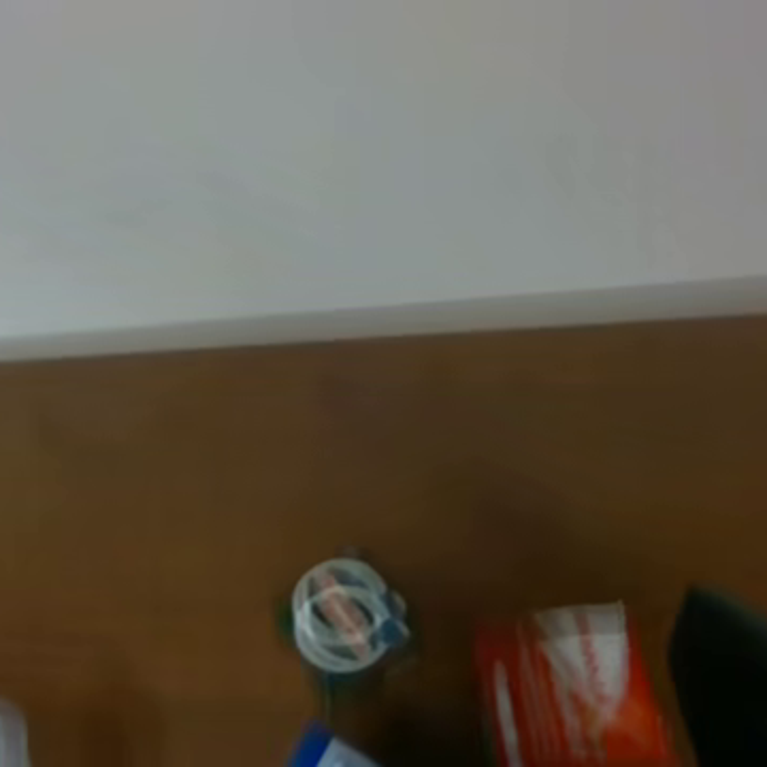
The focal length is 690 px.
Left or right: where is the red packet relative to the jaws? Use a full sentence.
With respect to the fingers, the red packet is located on the right.
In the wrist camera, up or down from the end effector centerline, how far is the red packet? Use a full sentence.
Aligning the fingers with the red packet, as seen in the wrist camera, takes a vertical move of 21.4 centimeters down.
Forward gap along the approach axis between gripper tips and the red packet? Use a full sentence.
Along where the gripper points, the separation between its tips and the red packet is 16.5 centimeters.
